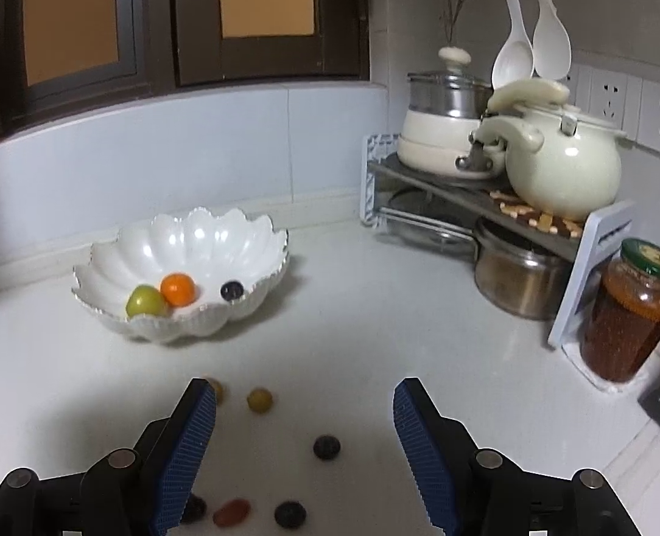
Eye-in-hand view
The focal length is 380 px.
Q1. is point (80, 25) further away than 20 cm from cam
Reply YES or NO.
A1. YES

